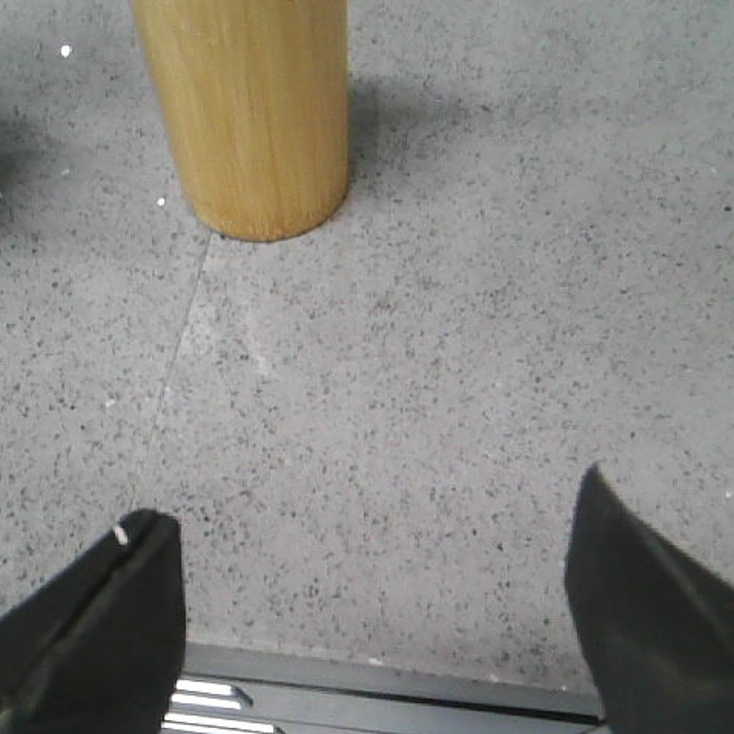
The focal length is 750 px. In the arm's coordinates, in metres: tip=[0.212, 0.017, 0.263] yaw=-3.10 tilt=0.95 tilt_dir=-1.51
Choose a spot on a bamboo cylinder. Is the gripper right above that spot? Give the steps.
Bamboo cylinder: at (249, 72)
Going straight down, the gripper lands at: (390, 716)
Error right in the picture ≈ -0.042 m
Error up in the picture ≈ 0.196 m
Picture right, in the arm's axes = (cos(yaw), sin(yaw)) = (cos(-3.10), sin(-3.10)) = (-0.999, -0.042)
Picture up, in the arm's axes = (-sin(yaw), cos(yaw)) = (0.042, -0.999)
Move = error right · picture right + error up · picture up = -0.042 · (-0.999, -0.042) + 0.196 · (0.042, -0.999) = (0.050, -0.194) m
Goal = tip + move = (0.212, 0.017) + (0.050, -0.194) = (0.262, -0.177) m
Length of the move = √(0.050² + (-0.194)²) = 0.200 m
Lined up (within 0.02 m)? 0.200 ≥ 0.02, so no
